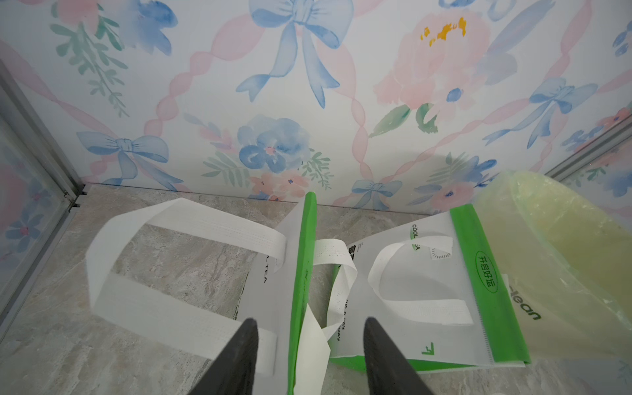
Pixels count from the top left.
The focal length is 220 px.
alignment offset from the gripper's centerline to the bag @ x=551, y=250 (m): 0.29 to the right, 0.08 down
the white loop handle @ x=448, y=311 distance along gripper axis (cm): 12
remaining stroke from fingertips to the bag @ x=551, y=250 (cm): 15
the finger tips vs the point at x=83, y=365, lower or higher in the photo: higher
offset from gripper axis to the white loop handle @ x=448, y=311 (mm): 165 to the right, 142 down
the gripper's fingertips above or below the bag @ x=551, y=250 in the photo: below
